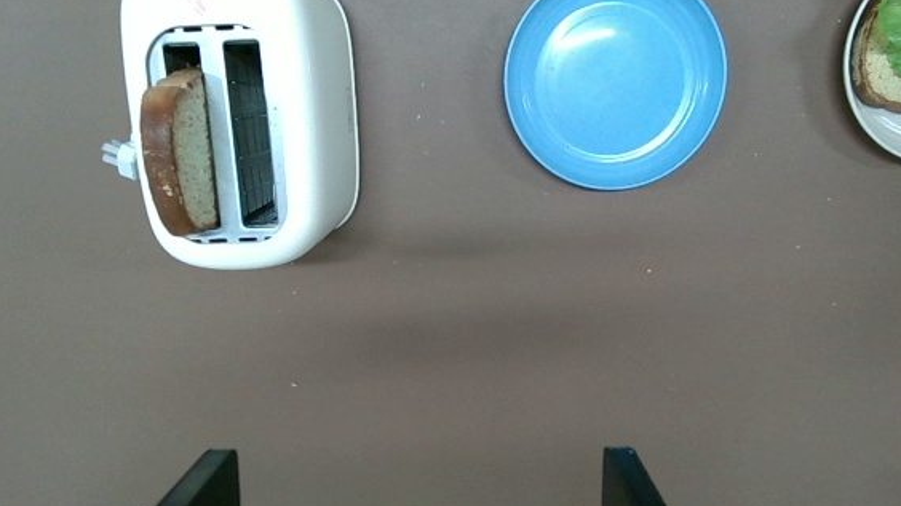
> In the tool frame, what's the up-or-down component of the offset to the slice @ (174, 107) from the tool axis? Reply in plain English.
117 mm up.
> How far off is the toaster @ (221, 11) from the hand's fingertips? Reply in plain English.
About 350 mm.
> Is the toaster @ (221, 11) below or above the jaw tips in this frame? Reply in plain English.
The toaster @ (221, 11) appears above the jaw tips in the frame.
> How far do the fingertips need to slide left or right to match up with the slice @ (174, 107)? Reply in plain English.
About 166 mm left.
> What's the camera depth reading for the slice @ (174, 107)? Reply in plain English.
I'd estimate 378 mm.
